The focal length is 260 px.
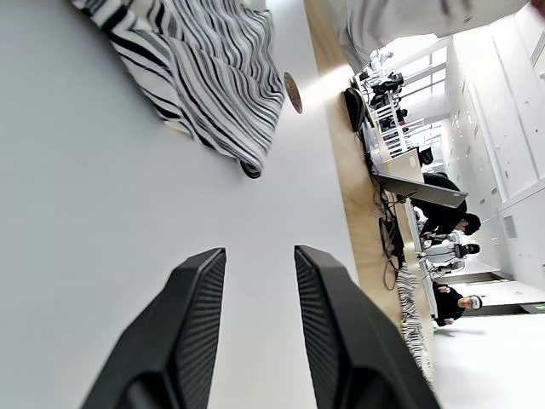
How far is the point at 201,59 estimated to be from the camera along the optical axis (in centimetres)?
16.2

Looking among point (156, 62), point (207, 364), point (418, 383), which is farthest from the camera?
point (156, 62)

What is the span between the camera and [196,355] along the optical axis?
0.067 m

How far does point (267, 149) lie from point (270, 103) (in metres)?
0.054

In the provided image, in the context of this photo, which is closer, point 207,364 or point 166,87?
point 207,364

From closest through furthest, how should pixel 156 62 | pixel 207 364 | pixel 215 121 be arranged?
pixel 207 364, pixel 156 62, pixel 215 121

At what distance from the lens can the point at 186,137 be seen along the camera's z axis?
15.3cm

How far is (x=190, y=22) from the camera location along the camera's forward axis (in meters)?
0.161

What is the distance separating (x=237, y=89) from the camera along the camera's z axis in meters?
0.199

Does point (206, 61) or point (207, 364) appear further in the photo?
point (206, 61)

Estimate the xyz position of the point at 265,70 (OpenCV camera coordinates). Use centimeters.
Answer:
(-0.5, -14.7, 24.9)

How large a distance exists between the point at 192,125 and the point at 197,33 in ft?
0.208

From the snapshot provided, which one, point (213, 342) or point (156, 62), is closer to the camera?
point (213, 342)

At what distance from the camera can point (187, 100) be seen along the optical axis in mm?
150

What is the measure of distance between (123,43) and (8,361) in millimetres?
130

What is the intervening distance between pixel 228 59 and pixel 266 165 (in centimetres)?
8.5

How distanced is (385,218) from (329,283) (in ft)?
2.161

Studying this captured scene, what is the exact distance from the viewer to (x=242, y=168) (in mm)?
198

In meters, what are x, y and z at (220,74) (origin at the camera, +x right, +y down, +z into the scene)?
(-0.035, -0.105, 0.182)

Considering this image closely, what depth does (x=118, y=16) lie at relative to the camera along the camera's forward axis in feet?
0.371

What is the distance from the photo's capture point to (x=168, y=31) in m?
0.140

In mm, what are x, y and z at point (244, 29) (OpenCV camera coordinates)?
(-22, -171, 227)

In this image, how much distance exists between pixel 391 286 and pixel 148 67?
0.588 metres
